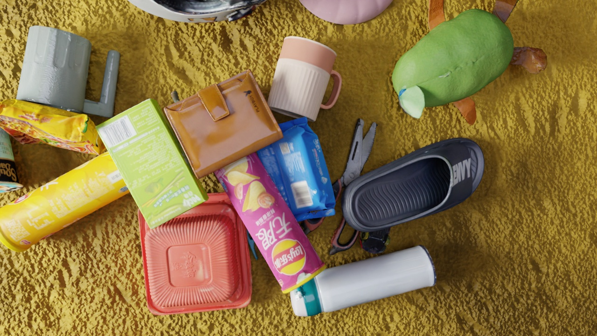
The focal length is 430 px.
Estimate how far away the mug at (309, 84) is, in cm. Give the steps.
Opposite edges: (315, 41), (296, 118)
True span ≈ 12.1 cm
Span in pixels = √((315 - 296)² + (118 - 41)²) = 79 px
Distance from the camera = focal length × true span / span in pixels = 430 × 12.1 / 79 = 65.9 cm
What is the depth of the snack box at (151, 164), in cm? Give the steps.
Opposite edges: (123, 111), (179, 215)
True span ≈ 15.9 cm
Span in pixels = √((179 - 123)² + (215 - 111)²) = 118 px
Distance from the camera = focal length × true span / span in pixels = 430 × 15.9 / 118 = 57.9 cm
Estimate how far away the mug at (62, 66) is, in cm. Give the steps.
Opposite edges: (22, 62), (117, 80)
True span ≈ 13.8 cm
Span in pixels = √((117 - 22)² + (80 - 62)²) = 97 px
Distance from the camera = focal length × true span / span in pixels = 430 × 13.8 / 97 = 61.2 cm
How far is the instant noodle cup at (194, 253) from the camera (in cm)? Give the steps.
Opposite edges: (210, 193), (210, 310)
True span ≈ 17.5 cm
Span in pixels = 310 - 193 = 117 px
Distance from the camera = focal length × true span / span in pixels = 430 × 17.5 / 117 = 64.3 cm
